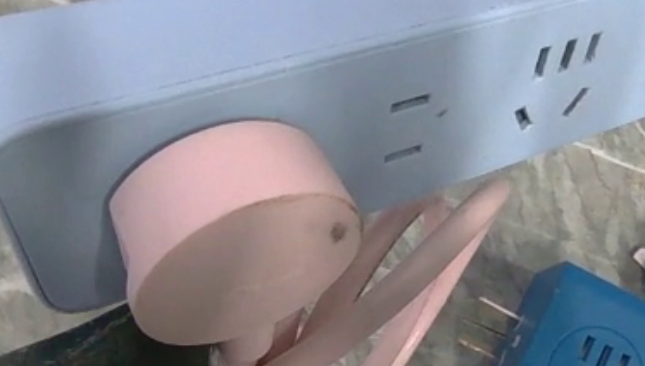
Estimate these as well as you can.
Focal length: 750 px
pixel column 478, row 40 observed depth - 12 centimeters
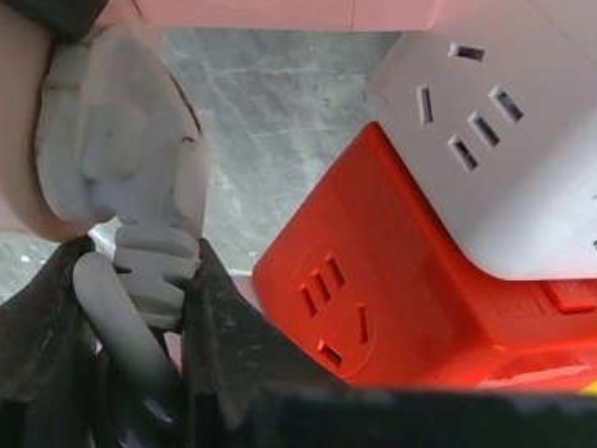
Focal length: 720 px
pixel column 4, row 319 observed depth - 9 centimeters
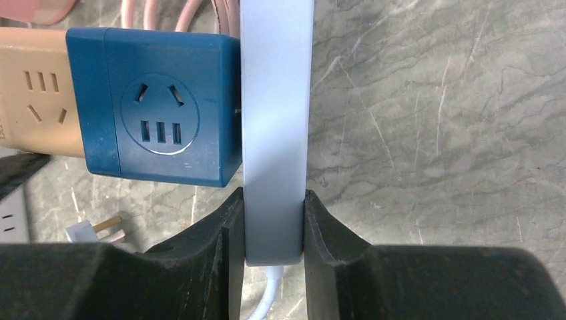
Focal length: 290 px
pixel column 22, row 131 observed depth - 13 centimeters
